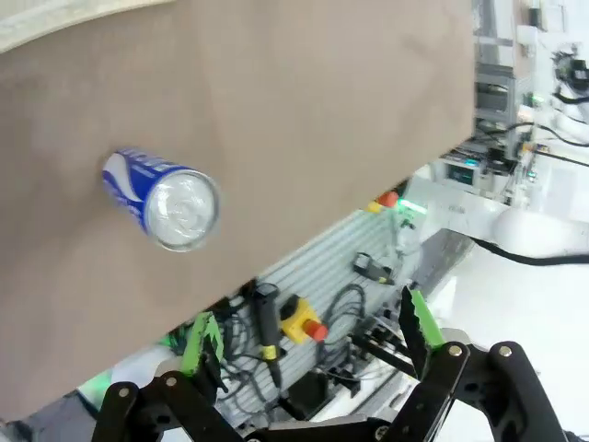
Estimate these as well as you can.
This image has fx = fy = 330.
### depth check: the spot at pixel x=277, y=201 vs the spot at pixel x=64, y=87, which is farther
spot at pixel x=277, y=201

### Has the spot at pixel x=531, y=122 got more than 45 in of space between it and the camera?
Yes.

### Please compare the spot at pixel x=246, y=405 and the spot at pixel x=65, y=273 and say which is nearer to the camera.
spot at pixel x=65, y=273

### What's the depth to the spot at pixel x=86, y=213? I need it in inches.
10.8

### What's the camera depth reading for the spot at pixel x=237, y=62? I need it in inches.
13.0

